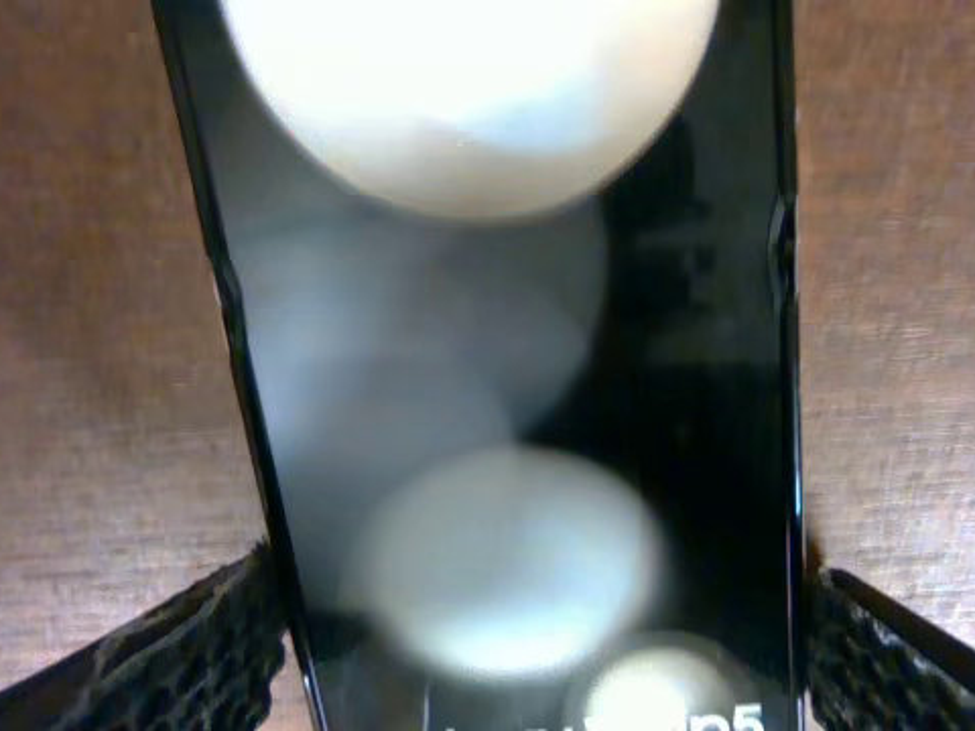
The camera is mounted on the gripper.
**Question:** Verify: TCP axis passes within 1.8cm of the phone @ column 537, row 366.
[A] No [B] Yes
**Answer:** A

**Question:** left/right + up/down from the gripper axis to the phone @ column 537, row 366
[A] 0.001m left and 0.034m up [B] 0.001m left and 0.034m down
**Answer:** A

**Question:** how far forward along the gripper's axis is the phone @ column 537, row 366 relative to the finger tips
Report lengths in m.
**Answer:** 0.006m

